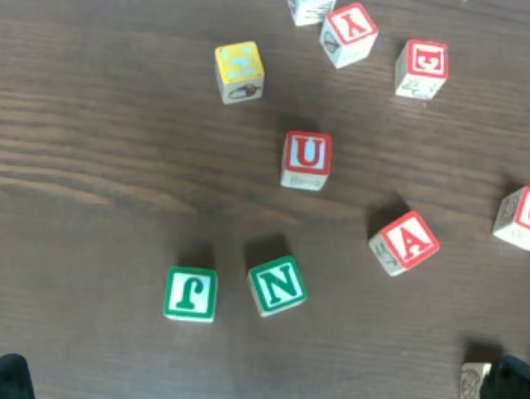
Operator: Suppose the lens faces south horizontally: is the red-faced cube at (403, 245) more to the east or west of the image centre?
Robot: West.
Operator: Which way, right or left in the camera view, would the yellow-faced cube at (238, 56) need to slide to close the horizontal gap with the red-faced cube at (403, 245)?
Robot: Right.
